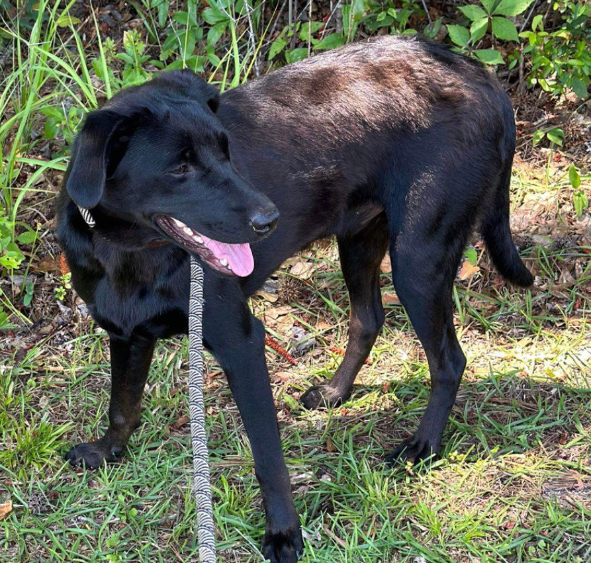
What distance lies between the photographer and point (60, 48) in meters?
3.89

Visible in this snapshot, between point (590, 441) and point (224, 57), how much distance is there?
2.41 m

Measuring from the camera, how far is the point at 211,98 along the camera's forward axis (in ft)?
7.43

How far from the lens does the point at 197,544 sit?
241 cm

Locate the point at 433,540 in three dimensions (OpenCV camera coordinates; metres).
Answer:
(0.43, 0.80, 2.38)

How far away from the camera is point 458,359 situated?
9.13 feet

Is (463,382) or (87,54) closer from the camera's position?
(463,382)

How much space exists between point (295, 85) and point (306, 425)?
1.26 m

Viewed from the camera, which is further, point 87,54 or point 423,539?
point 87,54

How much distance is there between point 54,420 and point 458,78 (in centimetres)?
195

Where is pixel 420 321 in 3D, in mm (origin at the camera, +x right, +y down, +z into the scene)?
(433, 140, 2671)

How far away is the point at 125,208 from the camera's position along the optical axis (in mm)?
2091

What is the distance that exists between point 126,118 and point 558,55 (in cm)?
256

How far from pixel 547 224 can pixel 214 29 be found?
1857mm

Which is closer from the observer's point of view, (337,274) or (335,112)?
(335,112)

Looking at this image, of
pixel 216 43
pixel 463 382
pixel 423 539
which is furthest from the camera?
pixel 216 43

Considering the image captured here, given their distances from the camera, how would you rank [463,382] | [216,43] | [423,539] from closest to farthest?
[423,539] < [463,382] < [216,43]

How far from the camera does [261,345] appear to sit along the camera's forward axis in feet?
7.61

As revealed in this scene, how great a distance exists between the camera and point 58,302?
344 cm

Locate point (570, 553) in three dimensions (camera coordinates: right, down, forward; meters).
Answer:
(0.82, 0.81, 2.30)

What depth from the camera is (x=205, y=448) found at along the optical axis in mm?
1794

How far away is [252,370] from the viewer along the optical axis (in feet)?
7.49

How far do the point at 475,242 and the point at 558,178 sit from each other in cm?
62
